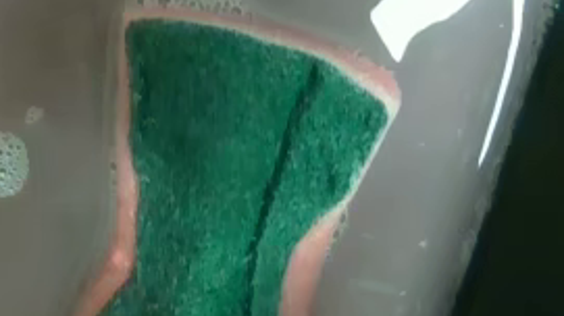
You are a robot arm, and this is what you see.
How far back from the lens is the spot at pixel column 94, row 92 in centimeters? No need to be exact. ~14 cm
Can you measure the spot at pixel column 94, row 92 to the spot at pixel column 490, row 115 in centimeters? No need to be exact. ~8 cm
Please report the distance between the lens and the spot at pixel column 490, row 115. In centimeters, please. No need to be exact. ~14 cm
quick q: the spot at pixel column 130, row 84 under 7 cm from the cam? (Y/N) N
Find the depth of the spot at pixel column 144, row 121. In centimeters, please. No need to be exact. ~13 cm
For this image, determine the depth of the spot at pixel column 436, row 96. In centimeters, please. No need to be exact. ~14 cm
